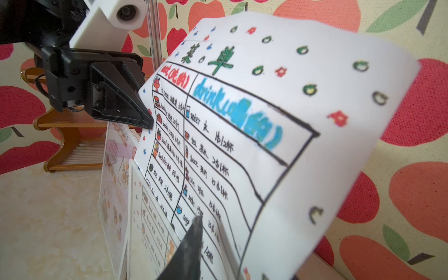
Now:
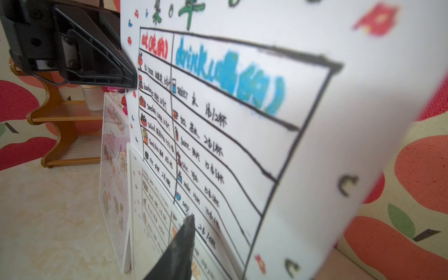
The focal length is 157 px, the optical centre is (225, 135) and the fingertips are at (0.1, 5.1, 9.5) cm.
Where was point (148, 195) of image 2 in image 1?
[148, 207]
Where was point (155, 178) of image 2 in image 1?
[157, 190]
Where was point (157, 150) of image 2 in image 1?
[165, 163]
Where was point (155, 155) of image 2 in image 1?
[162, 168]
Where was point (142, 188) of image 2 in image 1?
[142, 199]
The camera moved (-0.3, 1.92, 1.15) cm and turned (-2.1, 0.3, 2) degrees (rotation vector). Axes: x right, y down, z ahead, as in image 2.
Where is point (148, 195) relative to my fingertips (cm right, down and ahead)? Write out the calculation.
Match in image 1: (148, 207)
Lens distortion: small, but non-square pixels can throw off triangulation
Depth by eye ~ 19.2 cm
Right of the camera ~ -9.4 cm
Down from the camera ~ 6.9 cm
From the fingertips = (right, down, depth) - fingertips = (-9.4, 6.9, 19.2) - (0.1, 5.1, 9.5) = (-9.5, 1.8, 9.7) cm
Is that point where the fingertips would close? no
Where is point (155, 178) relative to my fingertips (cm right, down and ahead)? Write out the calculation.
Match in image 1: (157, 190)
Lens distortion: small
With the camera's turn undone = (157, 190) rotated by (2.1, -0.3, -2) degrees = (159, 186)
Parallax in y = 186 - 178 = 8 px, too small to triangulate
Depth by eye ~ 16.9 cm
Right of the camera ~ -7.5 cm
Down from the camera ~ 4.4 cm
From the fingertips = (right, down, depth) - fingertips = (-7.5, 4.4, 16.9) - (0.1, 5.1, 9.5) = (-7.6, -0.7, 7.4) cm
Is that point where the fingertips would close? no
